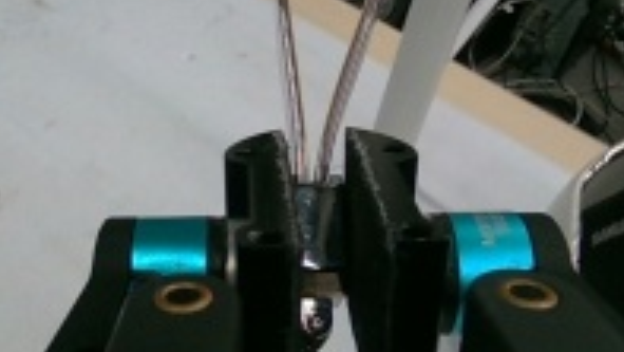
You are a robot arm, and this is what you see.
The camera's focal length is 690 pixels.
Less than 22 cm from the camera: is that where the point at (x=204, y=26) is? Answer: no
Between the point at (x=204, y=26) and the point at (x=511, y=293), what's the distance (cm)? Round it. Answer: The estimated distance from the point at (x=511, y=293) to the point at (x=204, y=26) is 40 cm.
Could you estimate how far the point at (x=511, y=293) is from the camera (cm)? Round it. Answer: The distance between the lens and the point at (x=511, y=293) is 7 cm.
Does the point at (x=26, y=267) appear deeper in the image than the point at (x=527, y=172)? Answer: no
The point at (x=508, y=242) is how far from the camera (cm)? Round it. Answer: Looking through the camera, the point at (x=508, y=242) is about 9 cm away.
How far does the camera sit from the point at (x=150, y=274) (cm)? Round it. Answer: The image puts the point at (x=150, y=274) at a depth of 9 cm.
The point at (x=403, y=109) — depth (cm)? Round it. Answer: Relative to the camera, the point at (x=403, y=109) sits at a depth of 29 cm.
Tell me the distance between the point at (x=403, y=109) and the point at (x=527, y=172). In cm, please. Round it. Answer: The distance separating the point at (x=403, y=109) and the point at (x=527, y=172) is roughly 13 cm.
